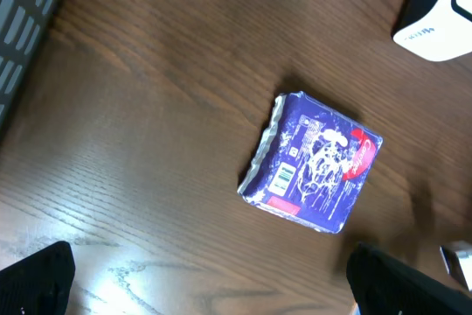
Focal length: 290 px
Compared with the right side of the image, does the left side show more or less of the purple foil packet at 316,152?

less

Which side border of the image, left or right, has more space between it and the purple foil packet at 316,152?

left

